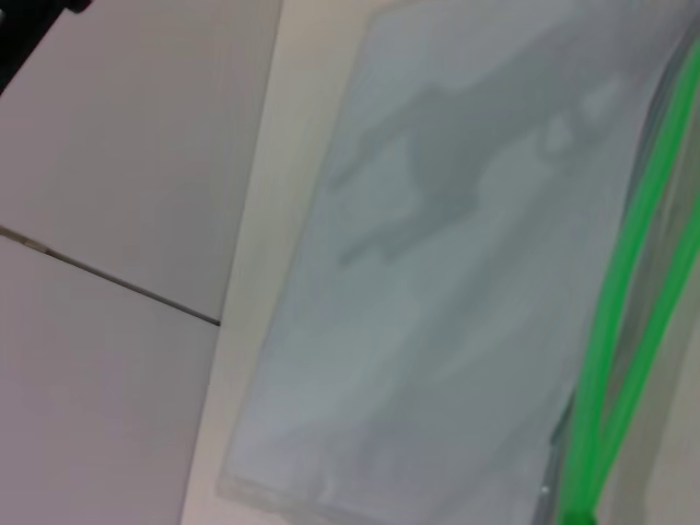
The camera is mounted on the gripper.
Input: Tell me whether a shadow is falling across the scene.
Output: Yes, a dark shadow is visible.
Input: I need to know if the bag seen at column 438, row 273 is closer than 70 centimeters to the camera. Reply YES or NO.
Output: YES
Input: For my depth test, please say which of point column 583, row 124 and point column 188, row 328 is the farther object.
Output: Point column 188, row 328 is further.
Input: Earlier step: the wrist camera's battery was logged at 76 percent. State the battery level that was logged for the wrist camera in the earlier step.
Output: 76 percent
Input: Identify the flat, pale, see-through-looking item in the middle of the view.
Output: It looks like a flat plastic bag or sleeve.
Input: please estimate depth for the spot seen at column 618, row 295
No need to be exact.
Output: That's 26 centimeters.
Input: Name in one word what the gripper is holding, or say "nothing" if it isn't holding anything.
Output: Nothing
